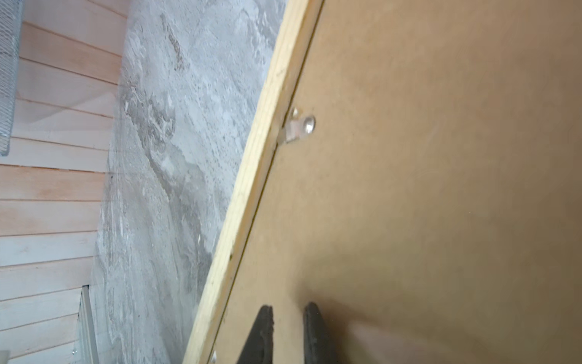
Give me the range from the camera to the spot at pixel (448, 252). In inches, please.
Its depth is about 2.5in.

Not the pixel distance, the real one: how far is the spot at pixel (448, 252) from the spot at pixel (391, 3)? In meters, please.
~0.068m

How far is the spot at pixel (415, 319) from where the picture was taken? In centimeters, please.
The camera is 6.8cm from the spot at pixel (415, 319).

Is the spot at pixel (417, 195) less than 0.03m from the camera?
nope

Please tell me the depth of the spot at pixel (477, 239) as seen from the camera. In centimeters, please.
Its depth is about 5.9cm.

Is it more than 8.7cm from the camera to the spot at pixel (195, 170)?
yep

